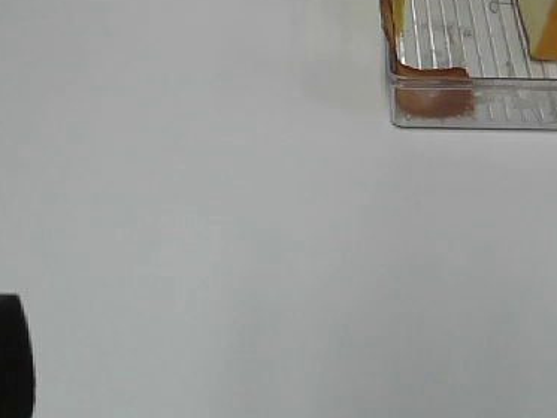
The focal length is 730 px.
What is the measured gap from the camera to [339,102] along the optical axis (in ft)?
1.603

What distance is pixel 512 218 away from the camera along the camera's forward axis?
0.431m

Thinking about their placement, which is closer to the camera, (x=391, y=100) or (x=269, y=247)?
(x=269, y=247)

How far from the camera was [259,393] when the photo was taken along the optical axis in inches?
14.67

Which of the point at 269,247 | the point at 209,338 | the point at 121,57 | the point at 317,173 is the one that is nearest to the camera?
the point at 209,338

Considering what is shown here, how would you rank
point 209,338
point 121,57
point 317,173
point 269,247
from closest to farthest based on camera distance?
point 209,338, point 269,247, point 317,173, point 121,57

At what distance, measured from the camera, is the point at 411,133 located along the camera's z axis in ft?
1.546

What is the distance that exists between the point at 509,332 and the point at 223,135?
0.211m

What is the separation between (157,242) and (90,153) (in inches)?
3.25

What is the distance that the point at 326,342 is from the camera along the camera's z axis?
0.388 metres

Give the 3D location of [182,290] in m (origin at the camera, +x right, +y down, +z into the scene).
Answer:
(-0.051, 0.044, 0.408)

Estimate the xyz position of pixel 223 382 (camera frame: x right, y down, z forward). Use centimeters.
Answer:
(-2.7, 8.5, 37.6)

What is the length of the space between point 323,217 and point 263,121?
85 mm

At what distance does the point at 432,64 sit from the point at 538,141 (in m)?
0.093

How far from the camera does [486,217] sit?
1.417ft

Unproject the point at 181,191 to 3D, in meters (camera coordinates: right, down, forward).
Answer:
(-0.058, -0.011, 0.448)

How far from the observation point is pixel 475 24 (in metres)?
0.532

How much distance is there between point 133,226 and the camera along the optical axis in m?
0.433

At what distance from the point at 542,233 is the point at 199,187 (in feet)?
0.672

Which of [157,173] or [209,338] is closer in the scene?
[209,338]

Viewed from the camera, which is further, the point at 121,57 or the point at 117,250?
the point at 121,57

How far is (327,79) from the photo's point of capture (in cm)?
50.2

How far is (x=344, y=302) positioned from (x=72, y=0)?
1.050 ft
